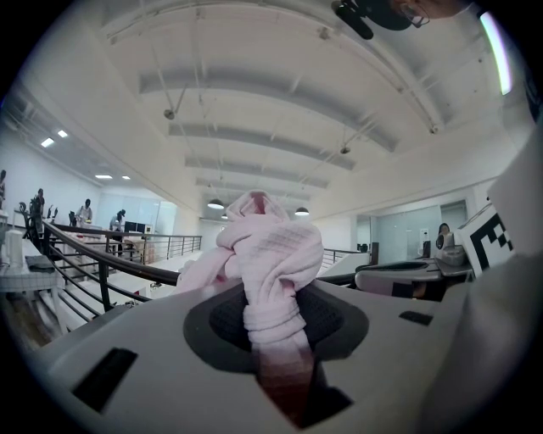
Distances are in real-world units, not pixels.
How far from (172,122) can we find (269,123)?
94.87 inches

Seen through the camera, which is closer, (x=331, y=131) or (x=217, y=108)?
(x=217, y=108)

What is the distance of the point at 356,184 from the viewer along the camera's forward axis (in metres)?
3.803

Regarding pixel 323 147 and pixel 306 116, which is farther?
pixel 323 147

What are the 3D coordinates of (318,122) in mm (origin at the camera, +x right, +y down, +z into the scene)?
(994, -2017, 2329)

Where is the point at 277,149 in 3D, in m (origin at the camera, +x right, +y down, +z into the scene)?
(0.139, -1.766, 3.206)

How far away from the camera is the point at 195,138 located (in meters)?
2.908

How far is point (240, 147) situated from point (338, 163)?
2980 mm

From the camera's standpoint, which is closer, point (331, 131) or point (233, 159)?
point (331, 131)

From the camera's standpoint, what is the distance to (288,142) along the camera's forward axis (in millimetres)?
3148

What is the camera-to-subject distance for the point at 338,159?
11.494 ft

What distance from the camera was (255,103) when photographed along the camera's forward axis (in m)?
2.040

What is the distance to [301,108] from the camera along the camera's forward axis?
180.9cm

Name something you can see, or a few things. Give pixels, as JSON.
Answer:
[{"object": "cloth", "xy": [270, 254]}]

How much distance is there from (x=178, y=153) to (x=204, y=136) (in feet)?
4.534

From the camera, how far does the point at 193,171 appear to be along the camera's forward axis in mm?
4371

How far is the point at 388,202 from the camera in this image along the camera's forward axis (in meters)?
2.717

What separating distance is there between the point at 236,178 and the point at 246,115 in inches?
111.93
